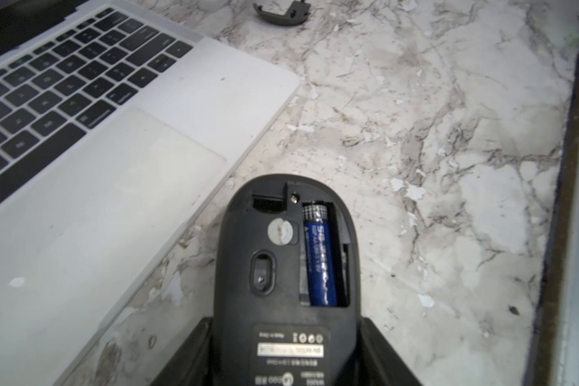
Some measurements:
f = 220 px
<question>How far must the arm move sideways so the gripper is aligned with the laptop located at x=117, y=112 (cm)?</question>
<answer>11.5 centimetres left</answer>
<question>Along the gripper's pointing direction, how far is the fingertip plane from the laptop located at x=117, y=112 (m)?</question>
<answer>approx. 0.102 metres</answer>
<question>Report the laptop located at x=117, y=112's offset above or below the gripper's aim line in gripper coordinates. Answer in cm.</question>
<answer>7.1 centimetres up</answer>
